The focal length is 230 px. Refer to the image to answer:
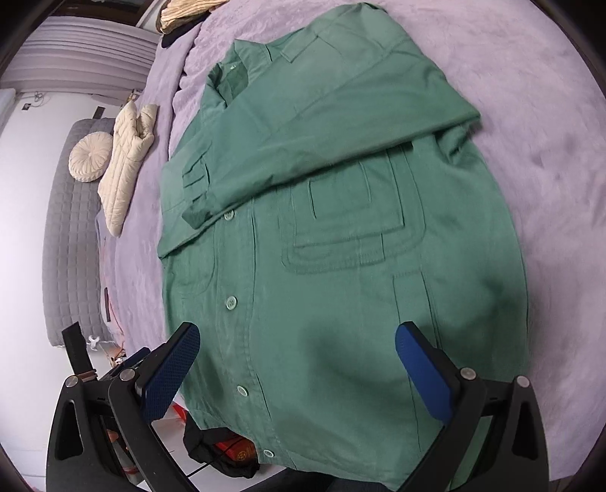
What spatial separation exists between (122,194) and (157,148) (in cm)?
20.1

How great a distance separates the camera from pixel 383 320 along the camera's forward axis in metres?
0.147

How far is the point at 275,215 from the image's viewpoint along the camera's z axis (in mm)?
238

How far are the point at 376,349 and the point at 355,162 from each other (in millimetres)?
150

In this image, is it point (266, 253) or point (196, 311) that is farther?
point (196, 311)

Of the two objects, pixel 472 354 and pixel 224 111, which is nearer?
pixel 472 354

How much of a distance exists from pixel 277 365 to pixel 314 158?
18.9 centimetres

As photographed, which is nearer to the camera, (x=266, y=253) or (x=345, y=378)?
(x=345, y=378)

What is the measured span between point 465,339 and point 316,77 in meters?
0.281

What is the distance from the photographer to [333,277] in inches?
7.14

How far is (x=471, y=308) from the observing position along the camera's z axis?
0.370ft

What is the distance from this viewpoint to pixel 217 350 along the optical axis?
0.269 metres

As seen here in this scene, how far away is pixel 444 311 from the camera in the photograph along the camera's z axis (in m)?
0.124

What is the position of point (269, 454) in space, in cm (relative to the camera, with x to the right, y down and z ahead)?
(-3.8, 26.8, 23.1)

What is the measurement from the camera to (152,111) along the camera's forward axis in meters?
0.482

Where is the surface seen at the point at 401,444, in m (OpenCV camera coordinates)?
(0.078, 0.140, 0.119)

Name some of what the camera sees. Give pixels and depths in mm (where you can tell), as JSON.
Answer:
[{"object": "chest pocket", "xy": [352, 226], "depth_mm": 181}, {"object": "round cream cushion", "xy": [90, 157]}]

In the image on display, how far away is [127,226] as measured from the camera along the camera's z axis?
60.6 cm
